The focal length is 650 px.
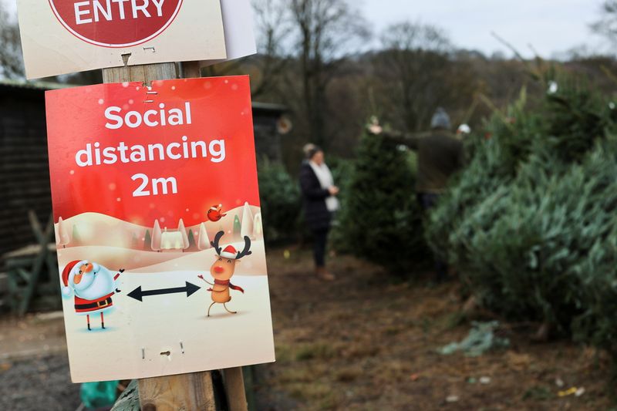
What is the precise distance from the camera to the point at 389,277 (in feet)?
28.7

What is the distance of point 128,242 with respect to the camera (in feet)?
5.22

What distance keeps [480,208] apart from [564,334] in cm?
127

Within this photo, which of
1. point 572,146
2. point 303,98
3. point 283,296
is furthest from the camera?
point 303,98

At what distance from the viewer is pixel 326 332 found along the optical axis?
6.41m

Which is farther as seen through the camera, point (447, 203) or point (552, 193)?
point (447, 203)

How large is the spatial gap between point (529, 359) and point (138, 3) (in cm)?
431

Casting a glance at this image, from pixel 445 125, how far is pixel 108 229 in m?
6.84

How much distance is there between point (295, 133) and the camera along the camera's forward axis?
30.7m

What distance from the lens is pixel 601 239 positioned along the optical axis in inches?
183

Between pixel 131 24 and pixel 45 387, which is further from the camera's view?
pixel 45 387

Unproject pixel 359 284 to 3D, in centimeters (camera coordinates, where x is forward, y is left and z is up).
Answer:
(859, -68, -106)

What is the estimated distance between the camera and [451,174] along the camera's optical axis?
769cm

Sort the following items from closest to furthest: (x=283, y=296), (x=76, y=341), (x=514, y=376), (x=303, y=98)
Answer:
(x=76, y=341) → (x=514, y=376) → (x=283, y=296) → (x=303, y=98)

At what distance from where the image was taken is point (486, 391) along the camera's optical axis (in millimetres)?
4496

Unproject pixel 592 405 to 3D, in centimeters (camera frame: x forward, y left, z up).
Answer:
(403, -177, -125)

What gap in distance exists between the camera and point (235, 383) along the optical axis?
1.77 metres

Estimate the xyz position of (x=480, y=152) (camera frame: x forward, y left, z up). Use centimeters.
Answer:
(688, -183, 57)

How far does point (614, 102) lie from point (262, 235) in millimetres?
5028

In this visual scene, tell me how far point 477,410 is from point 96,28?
353 cm

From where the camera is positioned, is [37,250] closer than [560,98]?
No

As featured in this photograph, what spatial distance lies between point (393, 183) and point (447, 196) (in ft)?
4.98

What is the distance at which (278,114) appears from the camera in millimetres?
21328
